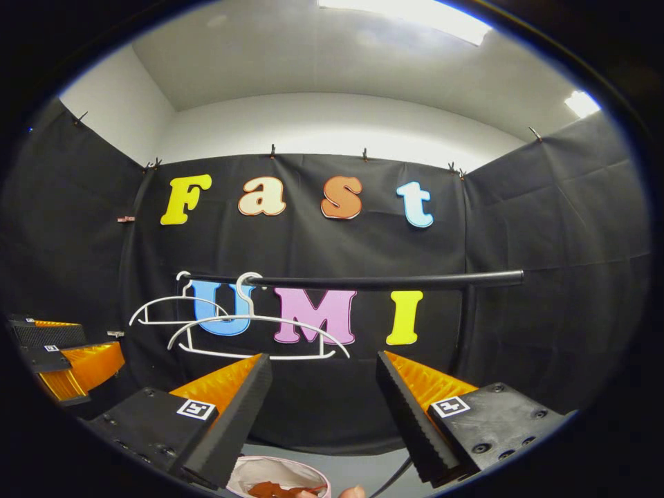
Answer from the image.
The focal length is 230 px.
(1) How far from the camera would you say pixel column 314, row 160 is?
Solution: 1.120m
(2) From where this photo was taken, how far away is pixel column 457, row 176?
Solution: 1.235m
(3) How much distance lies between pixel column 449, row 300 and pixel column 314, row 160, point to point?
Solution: 1.113m
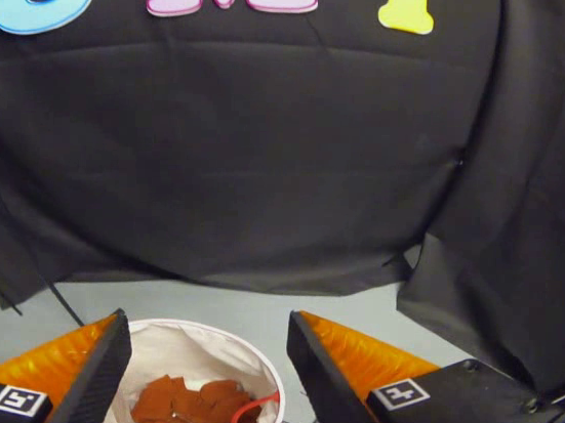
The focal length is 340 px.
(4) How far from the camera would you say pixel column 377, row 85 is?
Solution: 0.746m
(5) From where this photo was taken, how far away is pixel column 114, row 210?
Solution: 0.846m
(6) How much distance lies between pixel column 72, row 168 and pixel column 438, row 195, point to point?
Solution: 1.188m
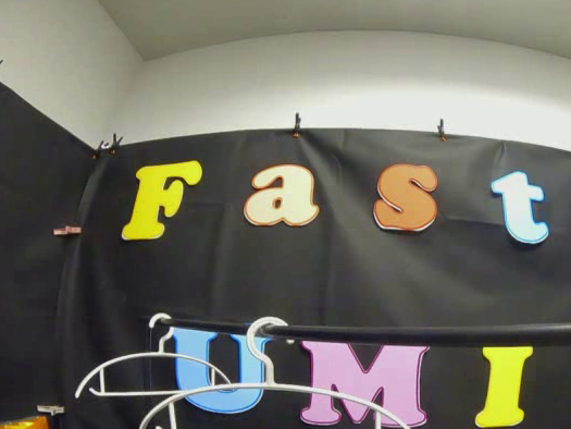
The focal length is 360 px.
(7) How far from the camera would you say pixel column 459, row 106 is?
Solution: 1.375m
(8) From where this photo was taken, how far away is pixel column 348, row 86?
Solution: 1.496m
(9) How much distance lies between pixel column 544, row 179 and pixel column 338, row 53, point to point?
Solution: 1.209m
